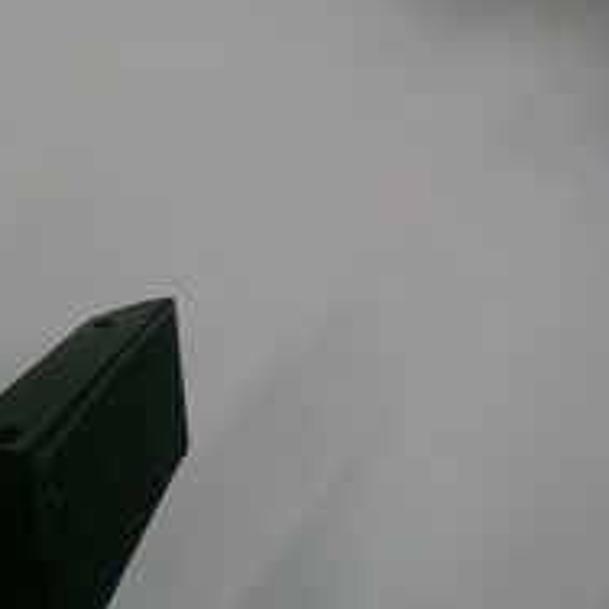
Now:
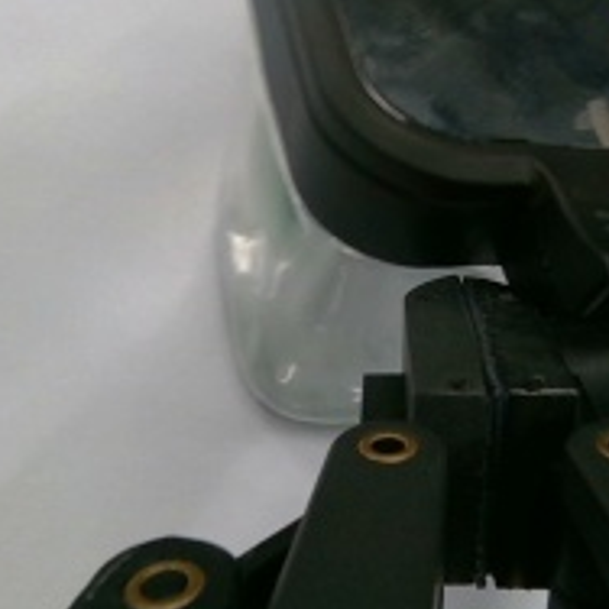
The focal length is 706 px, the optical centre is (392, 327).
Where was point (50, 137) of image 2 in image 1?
[120, 44]
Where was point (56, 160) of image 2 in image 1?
[123, 58]
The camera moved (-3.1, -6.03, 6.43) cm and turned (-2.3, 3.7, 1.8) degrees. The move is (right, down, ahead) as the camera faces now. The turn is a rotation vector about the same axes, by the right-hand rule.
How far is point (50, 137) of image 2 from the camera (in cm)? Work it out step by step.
In image 1: (120, 44)
Lens distortion: small
Without the rotation = (120, 44) rotated by (2.3, -3.7, -1.8) degrees = (51, 12)
Disparity in y = 12 − 137 = -125 px
Pixels from centre = 12 − 327 = -315 px
Depth = (focal length × move down − pixels from centre × move ahead) / disparity = (706 × (-6.03) − (-315) × 6.43) / (-125) = (-4257.18 − (-2025.45)) / (-125) = -2231.73 / (-125) = 17.9 cm
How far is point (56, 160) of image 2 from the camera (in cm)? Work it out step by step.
In image 1: (123, 58)
Lens distortion: small
Without the rotation = (123, 58) rotated by (2.3, -3.7, -1.8) degrees = (55, 27)
Disparity in y = 27 − 160 = -133 px
Pixels from centre = 27 − 327 = -300 px
Depth = (focal length × move down − pixels from centre × move ahead) / disparity = (706 × (-6.03) − (-300) × 6.43) / (-133) = (-4257.18 − (-1929)) / (-133) = -2328.18 / (-133) = 17.5 cm
